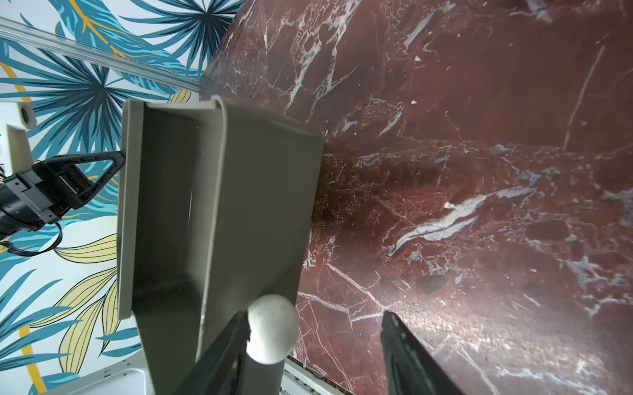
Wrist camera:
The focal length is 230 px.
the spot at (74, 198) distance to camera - 0.311 m.
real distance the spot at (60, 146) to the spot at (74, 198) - 0.507 m.
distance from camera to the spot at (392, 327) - 0.085 m.
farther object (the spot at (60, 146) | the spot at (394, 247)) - The spot at (60, 146).
